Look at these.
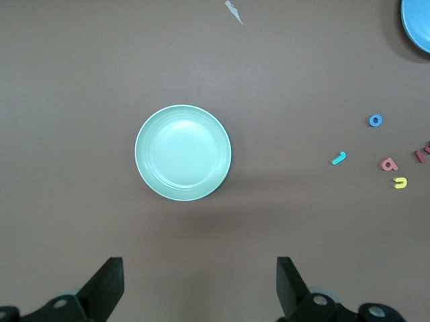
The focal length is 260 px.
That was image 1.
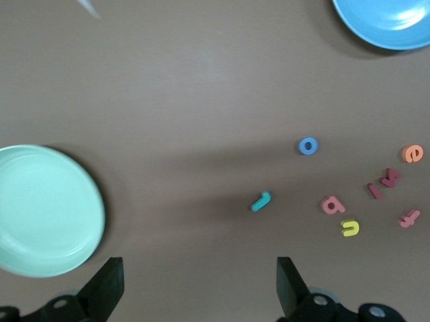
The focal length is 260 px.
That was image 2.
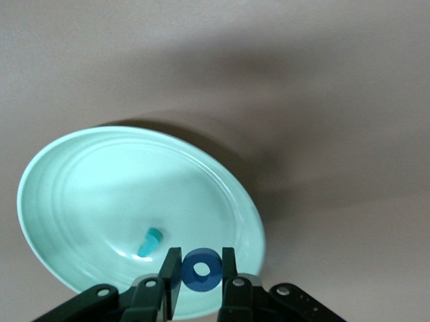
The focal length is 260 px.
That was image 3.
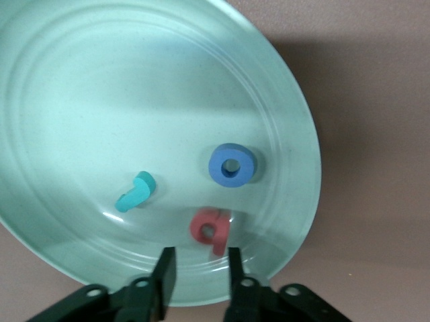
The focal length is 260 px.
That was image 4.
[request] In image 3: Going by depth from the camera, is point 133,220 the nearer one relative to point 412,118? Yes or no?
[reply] No.
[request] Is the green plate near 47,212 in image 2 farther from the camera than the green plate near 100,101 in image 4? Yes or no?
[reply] Yes.
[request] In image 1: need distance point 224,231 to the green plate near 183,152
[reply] 19.8 centimetres.
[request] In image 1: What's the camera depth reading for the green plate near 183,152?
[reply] 54.7 centimetres.
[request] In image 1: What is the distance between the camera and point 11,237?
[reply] 59.2 centimetres.
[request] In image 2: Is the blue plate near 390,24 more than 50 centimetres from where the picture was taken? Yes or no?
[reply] No.
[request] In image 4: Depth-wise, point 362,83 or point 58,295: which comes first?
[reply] Point 362,83.
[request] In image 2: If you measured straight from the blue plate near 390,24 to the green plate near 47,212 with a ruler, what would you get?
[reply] 54.6 centimetres.
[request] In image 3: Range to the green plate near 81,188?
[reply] 21.2 centimetres.
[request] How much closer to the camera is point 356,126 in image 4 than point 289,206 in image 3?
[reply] 7.8 centimetres.
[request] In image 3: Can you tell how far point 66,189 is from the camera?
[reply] 21.1 centimetres.
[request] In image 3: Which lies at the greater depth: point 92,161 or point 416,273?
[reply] Point 416,273.
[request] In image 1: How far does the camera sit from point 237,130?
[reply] 54.4 centimetres.
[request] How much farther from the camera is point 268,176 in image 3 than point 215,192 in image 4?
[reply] 4.6 centimetres.
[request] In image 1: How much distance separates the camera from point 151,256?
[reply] 59.2 centimetres.
